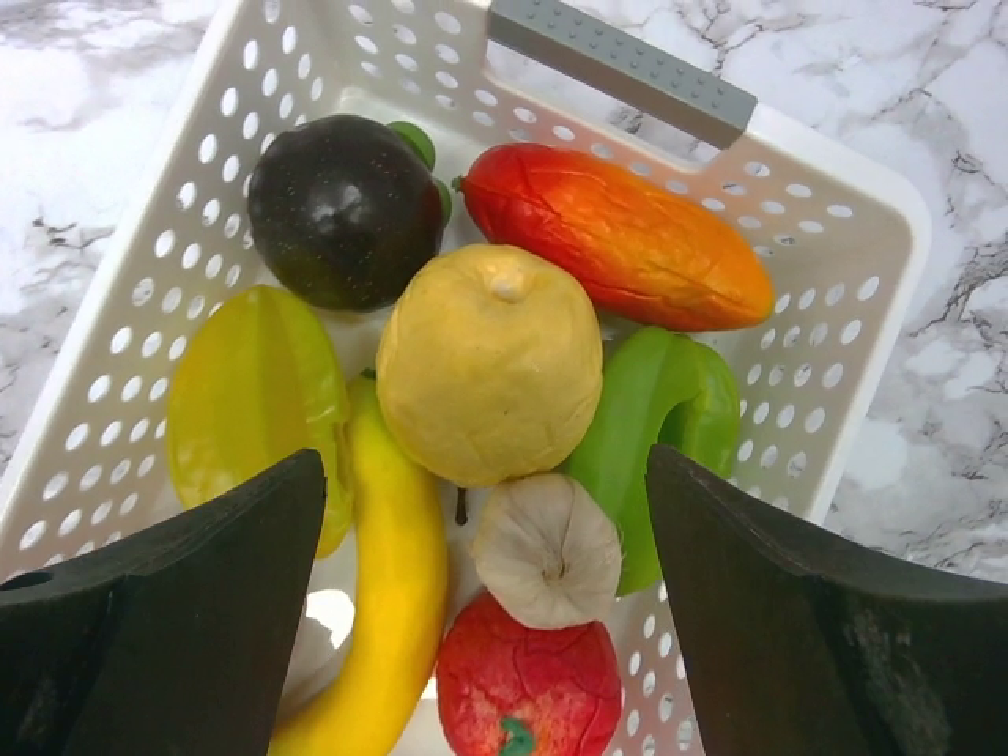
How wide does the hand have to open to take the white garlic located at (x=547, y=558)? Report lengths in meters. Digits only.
0.044
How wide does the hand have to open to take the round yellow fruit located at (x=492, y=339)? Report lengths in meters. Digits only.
0.068
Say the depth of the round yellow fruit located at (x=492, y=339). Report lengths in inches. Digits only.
6.8
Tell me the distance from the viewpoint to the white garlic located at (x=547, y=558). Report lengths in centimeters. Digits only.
18.4
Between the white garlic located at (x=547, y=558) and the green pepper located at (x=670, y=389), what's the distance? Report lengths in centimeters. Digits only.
7.0
